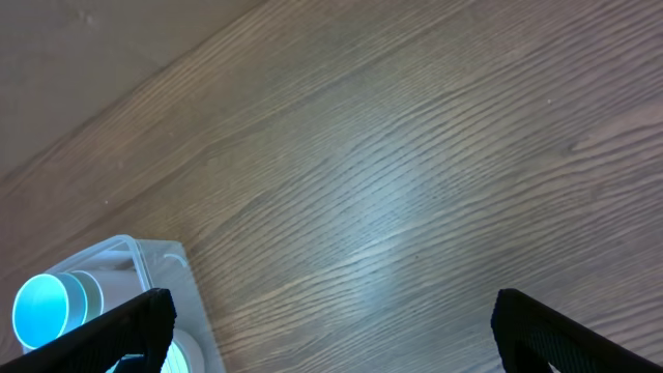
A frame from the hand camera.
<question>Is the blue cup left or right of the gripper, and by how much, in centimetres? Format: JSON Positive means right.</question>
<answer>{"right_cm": -30.6}</answer>
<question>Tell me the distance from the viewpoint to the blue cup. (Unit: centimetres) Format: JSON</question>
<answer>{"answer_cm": 36.2}</answer>
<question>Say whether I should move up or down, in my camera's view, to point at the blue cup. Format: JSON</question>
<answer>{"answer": "down"}</answer>
